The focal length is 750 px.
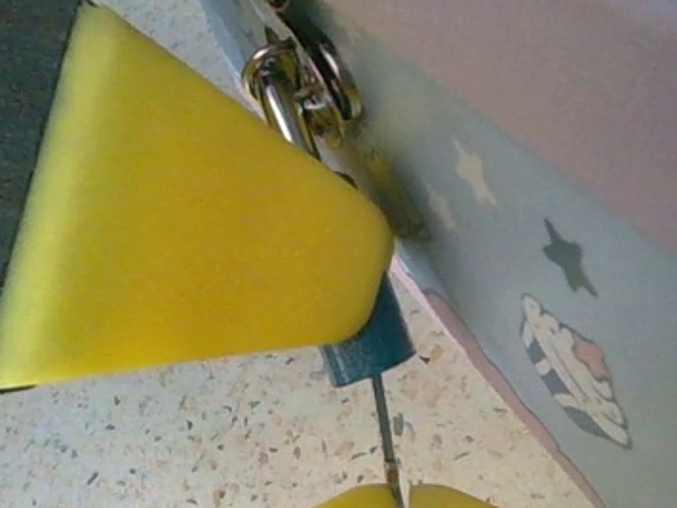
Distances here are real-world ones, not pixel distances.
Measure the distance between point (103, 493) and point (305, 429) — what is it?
6.7 cm

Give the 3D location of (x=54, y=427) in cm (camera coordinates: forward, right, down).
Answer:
(23.2, -8.6, 5.2)

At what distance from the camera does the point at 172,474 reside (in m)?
0.199

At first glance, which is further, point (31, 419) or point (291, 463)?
point (31, 419)

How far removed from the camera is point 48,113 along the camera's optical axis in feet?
0.218

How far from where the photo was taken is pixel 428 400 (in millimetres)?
168

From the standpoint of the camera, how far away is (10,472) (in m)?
0.234

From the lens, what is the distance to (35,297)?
0.217ft

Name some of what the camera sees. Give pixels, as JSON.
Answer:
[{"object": "thin key", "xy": [386, 440]}]

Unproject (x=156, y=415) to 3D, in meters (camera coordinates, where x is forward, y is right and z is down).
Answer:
(0.211, -0.050, 0.045)

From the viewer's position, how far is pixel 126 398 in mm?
220

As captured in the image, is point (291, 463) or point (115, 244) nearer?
point (115, 244)

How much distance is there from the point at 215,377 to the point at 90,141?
0.146 m

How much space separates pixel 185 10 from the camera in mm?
289

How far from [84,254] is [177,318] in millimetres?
11

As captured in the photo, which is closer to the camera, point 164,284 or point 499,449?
point 164,284

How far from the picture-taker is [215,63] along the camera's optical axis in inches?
10.42
